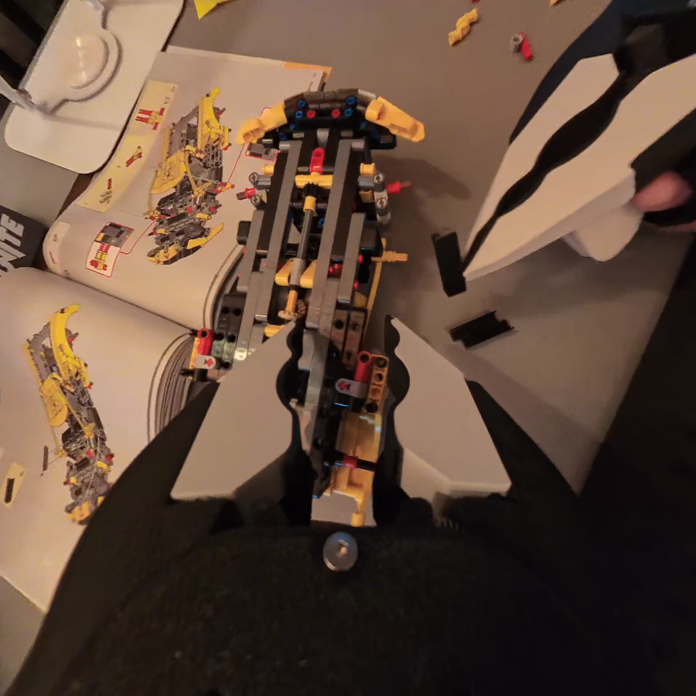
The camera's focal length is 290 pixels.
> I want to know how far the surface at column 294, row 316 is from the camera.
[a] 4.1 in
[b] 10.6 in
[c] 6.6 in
c
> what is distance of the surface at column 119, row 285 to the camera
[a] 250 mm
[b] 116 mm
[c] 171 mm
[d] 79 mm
a
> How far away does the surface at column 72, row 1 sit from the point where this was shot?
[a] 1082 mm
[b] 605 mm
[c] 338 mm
c
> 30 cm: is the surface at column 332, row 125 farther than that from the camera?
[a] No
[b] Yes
a
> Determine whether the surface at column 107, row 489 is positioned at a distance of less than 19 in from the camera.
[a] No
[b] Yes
b
